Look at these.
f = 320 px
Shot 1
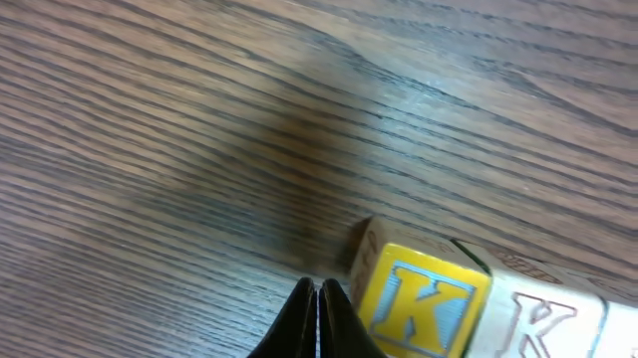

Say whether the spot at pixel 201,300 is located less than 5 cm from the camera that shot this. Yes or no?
No.
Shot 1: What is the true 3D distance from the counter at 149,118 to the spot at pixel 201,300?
~6.9 cm.
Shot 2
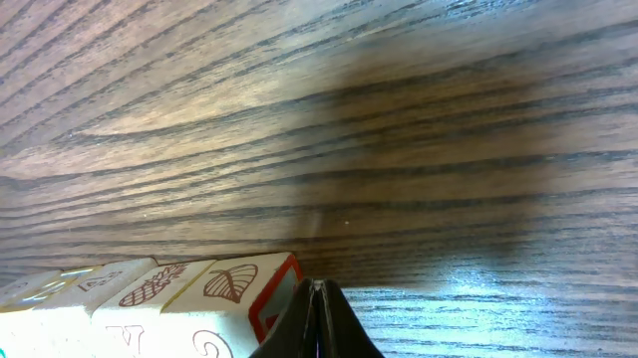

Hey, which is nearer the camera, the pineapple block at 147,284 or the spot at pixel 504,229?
The spot at pixel 504,229.
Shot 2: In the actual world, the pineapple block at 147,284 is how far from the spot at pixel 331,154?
~7.7 cm.
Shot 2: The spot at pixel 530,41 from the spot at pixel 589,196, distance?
~3.8 cm.
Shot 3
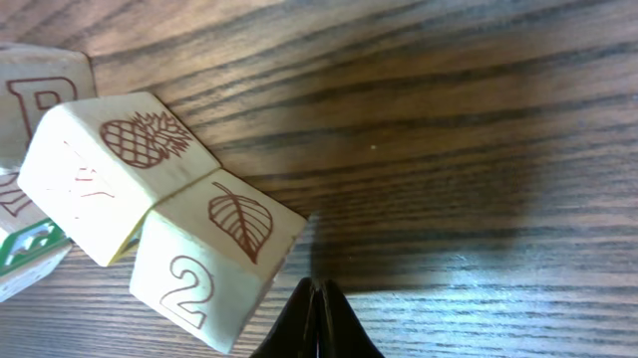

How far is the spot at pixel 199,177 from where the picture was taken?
~8.5 cm.
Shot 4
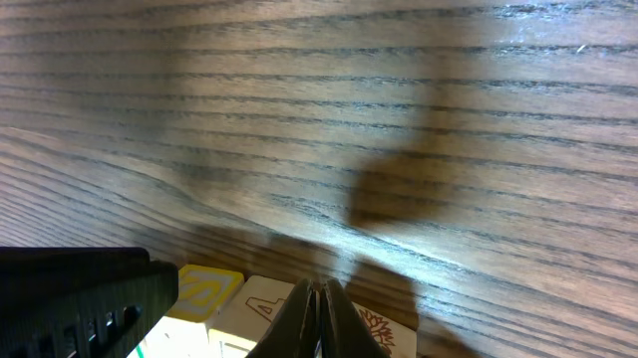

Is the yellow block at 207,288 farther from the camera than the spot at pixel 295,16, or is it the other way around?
The yellow block at 207,288.
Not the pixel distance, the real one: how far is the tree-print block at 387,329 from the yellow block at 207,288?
~6.8 cm.
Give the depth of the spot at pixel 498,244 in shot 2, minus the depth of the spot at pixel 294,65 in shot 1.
-2.6 cm.
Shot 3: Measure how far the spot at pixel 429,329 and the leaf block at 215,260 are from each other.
~6.6 cm.
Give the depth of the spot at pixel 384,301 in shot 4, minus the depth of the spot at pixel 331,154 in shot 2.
2.7 cm.
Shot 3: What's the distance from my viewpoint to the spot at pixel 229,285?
~7.0 cm.
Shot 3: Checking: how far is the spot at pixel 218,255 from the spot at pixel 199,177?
~2.5 cm.
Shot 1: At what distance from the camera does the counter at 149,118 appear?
~11.3 cm.
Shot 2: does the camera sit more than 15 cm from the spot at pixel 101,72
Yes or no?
No.
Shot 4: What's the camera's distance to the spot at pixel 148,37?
~11.1 cm.
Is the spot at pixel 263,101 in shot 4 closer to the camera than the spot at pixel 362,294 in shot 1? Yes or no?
No.
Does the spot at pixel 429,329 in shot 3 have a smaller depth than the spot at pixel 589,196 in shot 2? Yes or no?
No.
